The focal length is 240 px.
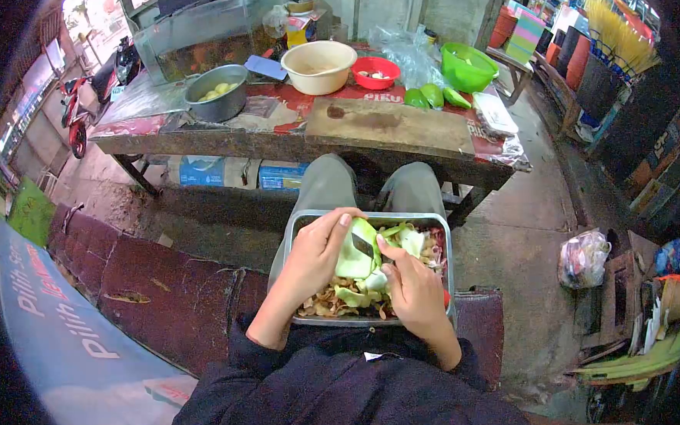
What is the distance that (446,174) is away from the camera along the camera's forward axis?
0.708 meters

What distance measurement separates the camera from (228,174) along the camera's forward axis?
1023 mm

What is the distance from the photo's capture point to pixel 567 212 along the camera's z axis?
3.869 ft

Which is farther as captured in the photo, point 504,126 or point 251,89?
point 251,89

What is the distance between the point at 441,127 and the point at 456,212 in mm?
534

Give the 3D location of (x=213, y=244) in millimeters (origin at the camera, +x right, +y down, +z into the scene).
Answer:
(-655, 167, 1093)

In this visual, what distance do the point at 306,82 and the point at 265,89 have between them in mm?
156

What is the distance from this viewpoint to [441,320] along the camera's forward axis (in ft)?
0.956

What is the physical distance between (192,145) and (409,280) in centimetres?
78.1

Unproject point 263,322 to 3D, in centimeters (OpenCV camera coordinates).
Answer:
(-10.8, 15.4, 29.6)

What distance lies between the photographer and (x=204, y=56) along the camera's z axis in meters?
0.715

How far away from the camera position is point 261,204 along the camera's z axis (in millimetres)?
1066

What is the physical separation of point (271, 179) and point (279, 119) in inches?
18.96

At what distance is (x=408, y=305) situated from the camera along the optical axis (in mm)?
282

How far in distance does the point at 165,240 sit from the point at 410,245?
1357 mm

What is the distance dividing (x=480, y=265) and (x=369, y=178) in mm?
849

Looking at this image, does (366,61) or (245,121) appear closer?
(245,121)

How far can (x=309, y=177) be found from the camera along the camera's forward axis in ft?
1.694

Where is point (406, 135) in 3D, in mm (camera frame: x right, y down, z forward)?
(157, -182, 524)

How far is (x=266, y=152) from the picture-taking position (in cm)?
70.8
